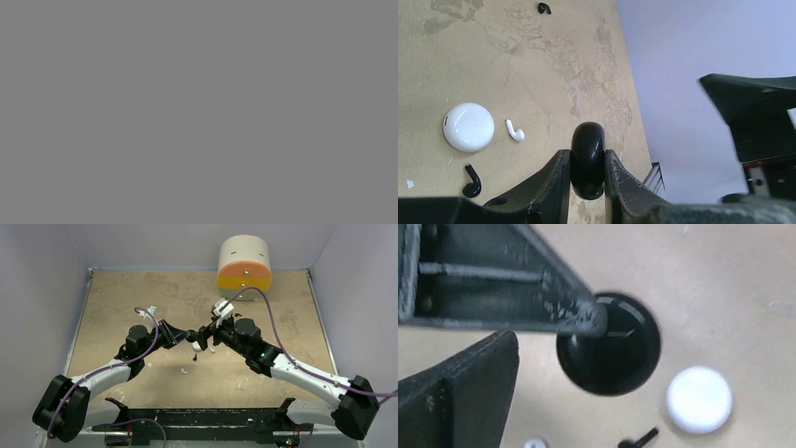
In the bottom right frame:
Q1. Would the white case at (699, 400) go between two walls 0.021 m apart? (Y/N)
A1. N

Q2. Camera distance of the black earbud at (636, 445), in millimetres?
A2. 345 mm.

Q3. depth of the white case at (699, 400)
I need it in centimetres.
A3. The white case at (699, 400) sits about 34.7 cm away.

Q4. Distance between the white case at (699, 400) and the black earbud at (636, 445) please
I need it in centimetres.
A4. About 5.6 cm, straight-line.

